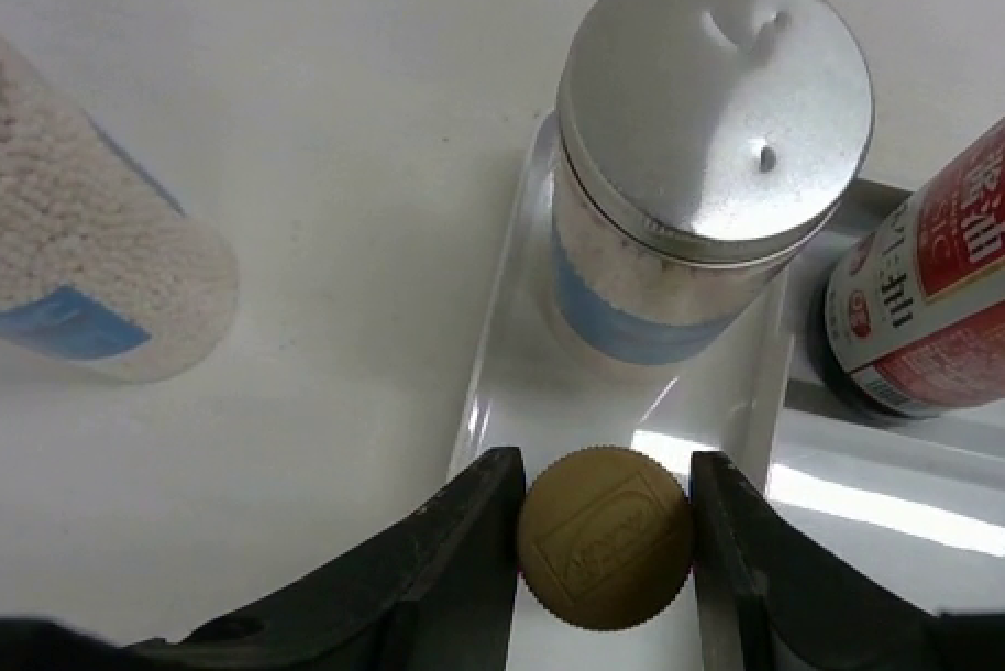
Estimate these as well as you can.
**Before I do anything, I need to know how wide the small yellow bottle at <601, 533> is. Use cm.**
My estimate is 3 cm.

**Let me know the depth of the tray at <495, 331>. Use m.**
0.29 m from the camera.

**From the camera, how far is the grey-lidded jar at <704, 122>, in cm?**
The depth is 15 cm.

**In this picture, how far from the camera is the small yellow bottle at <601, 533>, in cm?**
Roughly 13 cm from the viewpoint.

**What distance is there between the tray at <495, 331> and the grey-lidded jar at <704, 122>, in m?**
Looks like 0.15 m.

